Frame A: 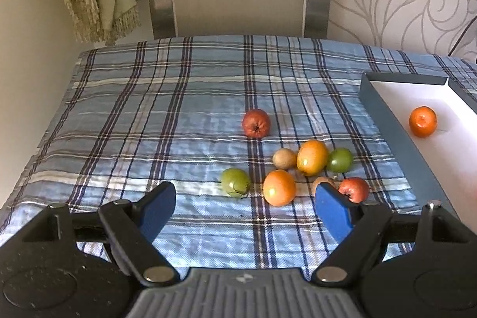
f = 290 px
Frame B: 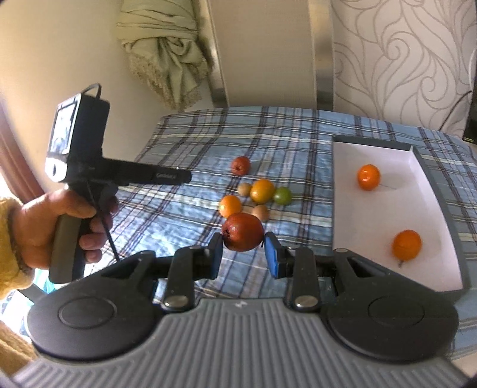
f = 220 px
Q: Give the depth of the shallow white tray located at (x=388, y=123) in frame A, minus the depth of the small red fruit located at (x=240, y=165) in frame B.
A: -56 millimeters
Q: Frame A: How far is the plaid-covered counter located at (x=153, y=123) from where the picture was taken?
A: 367 millimeters
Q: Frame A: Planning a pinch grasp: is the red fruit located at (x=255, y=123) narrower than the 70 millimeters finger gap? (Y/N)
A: Y
